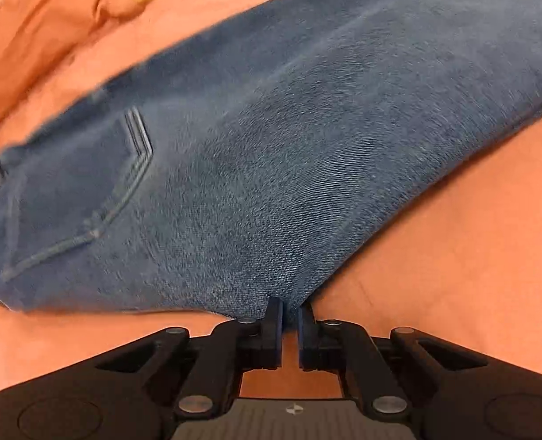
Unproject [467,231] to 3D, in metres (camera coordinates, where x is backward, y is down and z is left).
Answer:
(-0.152, 0.005, -0.103)

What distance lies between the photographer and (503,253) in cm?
13.9

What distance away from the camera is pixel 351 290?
0.530 feet

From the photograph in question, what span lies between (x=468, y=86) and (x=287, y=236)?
13.9 cm

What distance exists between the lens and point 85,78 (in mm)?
426

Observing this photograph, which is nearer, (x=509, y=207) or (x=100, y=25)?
(x=509, y=207)

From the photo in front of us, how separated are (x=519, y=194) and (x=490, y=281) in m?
0.06

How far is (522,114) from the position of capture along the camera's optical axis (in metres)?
0.15

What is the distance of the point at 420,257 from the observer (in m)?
0.16

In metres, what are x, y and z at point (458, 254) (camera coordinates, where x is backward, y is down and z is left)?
(-0.149, 0.018, -0.096)

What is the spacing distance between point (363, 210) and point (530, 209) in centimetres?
10.2

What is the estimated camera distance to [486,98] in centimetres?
15.3

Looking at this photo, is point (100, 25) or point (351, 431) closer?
point (351, 431)

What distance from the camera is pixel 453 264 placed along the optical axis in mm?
148

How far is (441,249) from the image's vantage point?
15.3 cm

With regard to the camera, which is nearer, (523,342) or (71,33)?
(523,342)

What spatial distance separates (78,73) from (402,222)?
55.8cm
